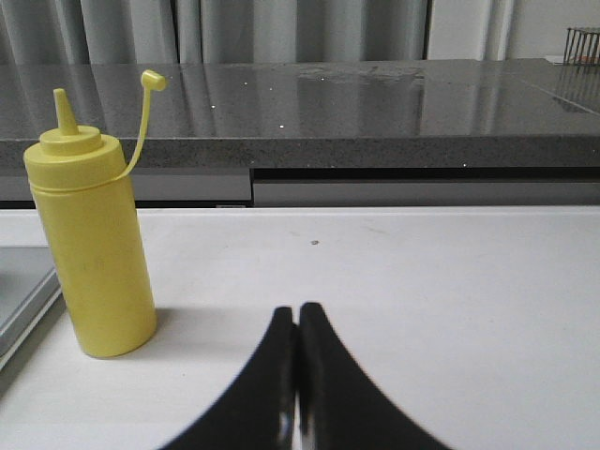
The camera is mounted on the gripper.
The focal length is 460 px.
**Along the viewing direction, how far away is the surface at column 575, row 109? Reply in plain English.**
Roughly 63.2 centimetres from the viewpoint.

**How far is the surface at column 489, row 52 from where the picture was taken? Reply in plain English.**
Somewhere near 104.8 centimetres.

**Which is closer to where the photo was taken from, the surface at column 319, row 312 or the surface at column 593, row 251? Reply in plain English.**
It's the surface at column 319, row 312.

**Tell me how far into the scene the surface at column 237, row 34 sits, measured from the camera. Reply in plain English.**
It's about 110.8 centimetres away.

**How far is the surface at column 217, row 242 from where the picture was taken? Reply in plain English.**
It's roughly 52.1 centimetres from the lens.

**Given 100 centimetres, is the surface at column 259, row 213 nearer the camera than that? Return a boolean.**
true

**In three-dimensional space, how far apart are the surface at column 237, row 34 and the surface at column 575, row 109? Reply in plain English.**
The distance is about 76.0 centimetres.

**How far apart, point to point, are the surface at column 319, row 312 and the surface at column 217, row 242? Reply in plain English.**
That's roughly 42.5 centimetres.

